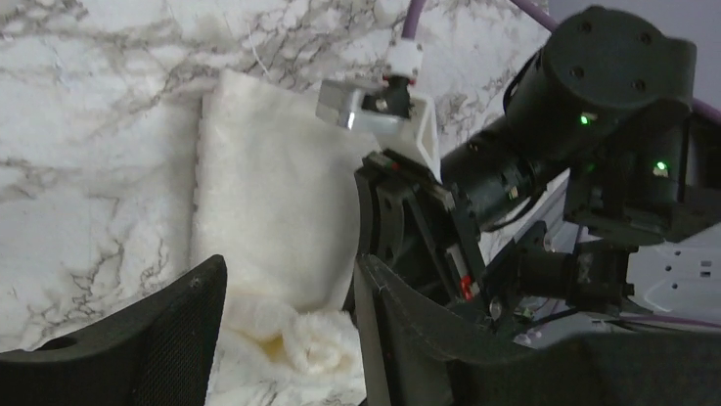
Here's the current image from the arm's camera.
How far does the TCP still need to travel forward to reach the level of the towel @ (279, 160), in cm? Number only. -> 13.9
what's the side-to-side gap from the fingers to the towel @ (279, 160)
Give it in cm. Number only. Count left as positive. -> 1.3
